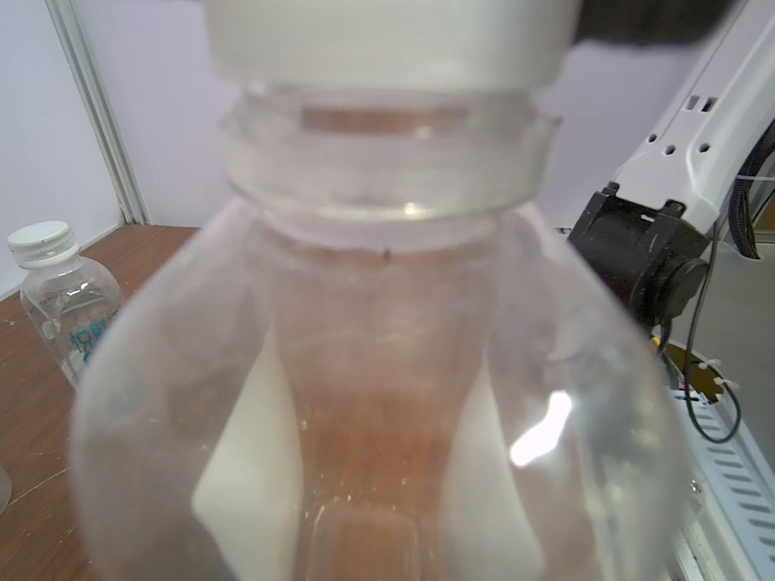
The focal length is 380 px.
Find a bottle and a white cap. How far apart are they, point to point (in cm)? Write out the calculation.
Bottle: pixel (72, 296), depth: about 27.8 cm
White cap: pixel (42, 245), depth: about 25.7 cm
Offset in the image plane: about 3.3 cm
Depth offset = 27.8 - 25.7 = 2.1 cm
Total distance = sqrt(offset in the image plane^2 + depth offset^2) = sqrt(3.3^2 + 2.1^2) = 3.9 cm
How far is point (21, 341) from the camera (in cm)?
44.2
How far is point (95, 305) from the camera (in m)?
0.287
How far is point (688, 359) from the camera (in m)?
0.360
